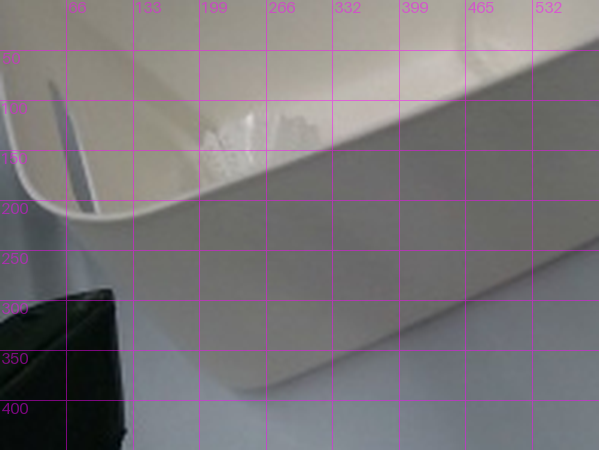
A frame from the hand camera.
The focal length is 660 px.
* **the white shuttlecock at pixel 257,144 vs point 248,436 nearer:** Point 248,436
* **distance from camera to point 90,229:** 7.4 inches
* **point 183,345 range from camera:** 10.3 inches
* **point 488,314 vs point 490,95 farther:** Point 488,314
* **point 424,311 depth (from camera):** 11.4 inches
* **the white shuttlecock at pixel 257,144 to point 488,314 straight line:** 6.3 inches
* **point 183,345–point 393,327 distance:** 3.6 inches
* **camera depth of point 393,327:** 11.5 inches
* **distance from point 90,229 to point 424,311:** 6.2 inches
